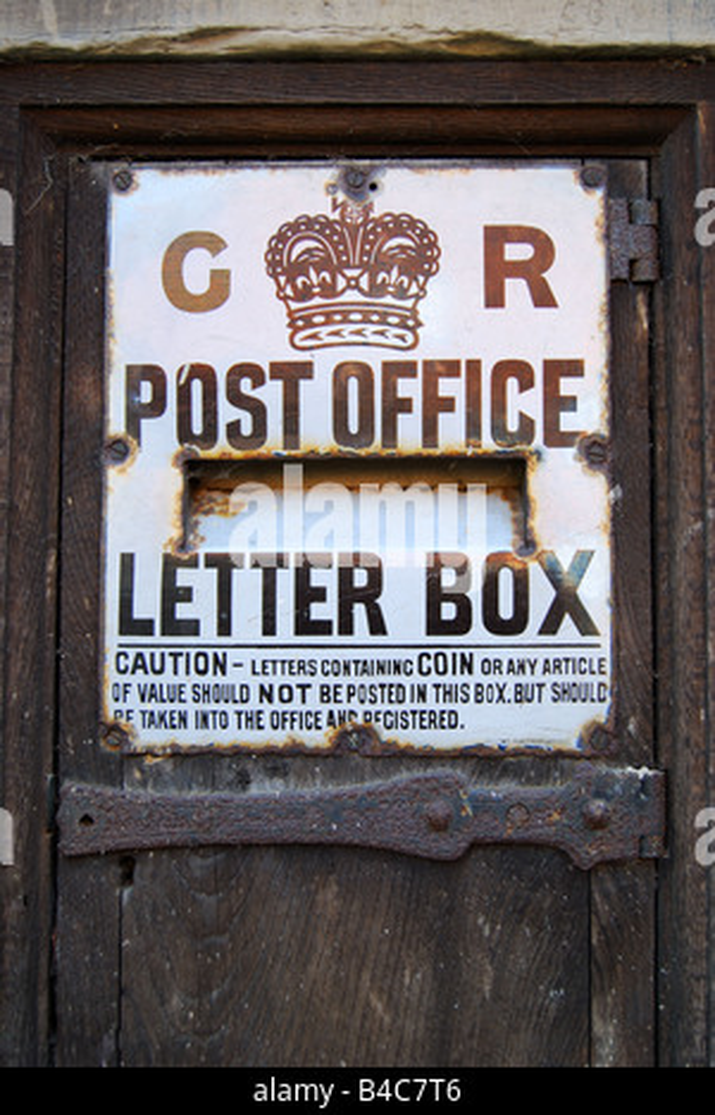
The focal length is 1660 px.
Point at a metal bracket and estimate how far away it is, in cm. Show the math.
Pixel: (384, 815)
Endpoints: (60, 820), (661, 815)
Size in the image = sqrt((661 - 60)**2 + (820 - 815)**2) = 601 px
Real size ~ 28.5 cm
Distance = focal length * real size / size in the image = 1660 * 28.5 / 601 = 78.7 cm
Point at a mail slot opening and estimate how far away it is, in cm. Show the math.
Pixel: (358, 506)
Endpoints: (184, 506), (527, 506)
Size in the image = 527 - 184 = 343 px
Real size ~ 16.7 cm
Distance = focal length * real size / size in the image = 1660 * 16.7 / 343 = 80.8 cm
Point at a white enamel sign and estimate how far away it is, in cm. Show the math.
Pixel: (356, 456)
Endpoints: (356, 737), (361, 170)
Size in the image = sqrt((361 - 356)**2 + (737 - 170)**2) = 567 px
Real size ~ 27.5 cm
Distance = focal length * real size / size in the image = 1660 * 27.5 / 567 = 80.5 cm
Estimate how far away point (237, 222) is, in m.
0.81
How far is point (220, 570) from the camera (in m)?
0.80
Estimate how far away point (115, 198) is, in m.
0.81
